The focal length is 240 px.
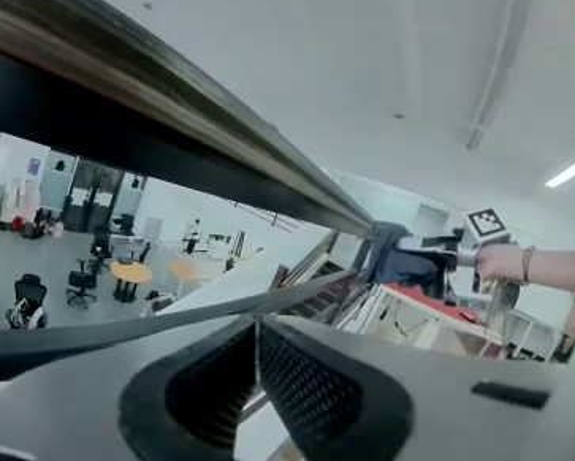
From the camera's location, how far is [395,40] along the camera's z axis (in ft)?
8.874

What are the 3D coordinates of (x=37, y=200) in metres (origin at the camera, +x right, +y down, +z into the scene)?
(-7.173, -0.610, 4.724)

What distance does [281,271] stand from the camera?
14.083ft

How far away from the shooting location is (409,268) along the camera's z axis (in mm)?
409

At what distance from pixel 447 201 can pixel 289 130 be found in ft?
14.397

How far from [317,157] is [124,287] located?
20.468 ft

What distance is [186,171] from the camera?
0.175 meters

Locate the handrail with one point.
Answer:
(64, 57)

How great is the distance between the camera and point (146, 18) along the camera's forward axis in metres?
2.781

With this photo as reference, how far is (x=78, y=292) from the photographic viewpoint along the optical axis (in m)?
4.142

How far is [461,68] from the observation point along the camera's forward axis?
8.950 feet

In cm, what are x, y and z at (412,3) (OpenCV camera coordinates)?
(162.3, -263.7, 198.1)

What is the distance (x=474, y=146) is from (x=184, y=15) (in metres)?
6.365

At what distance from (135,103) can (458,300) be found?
0.491 metres

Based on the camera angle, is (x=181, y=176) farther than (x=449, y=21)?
No

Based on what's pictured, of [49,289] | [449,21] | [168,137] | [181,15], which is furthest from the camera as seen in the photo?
[49,289]

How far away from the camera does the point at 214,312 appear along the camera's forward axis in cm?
35.2

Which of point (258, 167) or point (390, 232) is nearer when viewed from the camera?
point (258, 167)
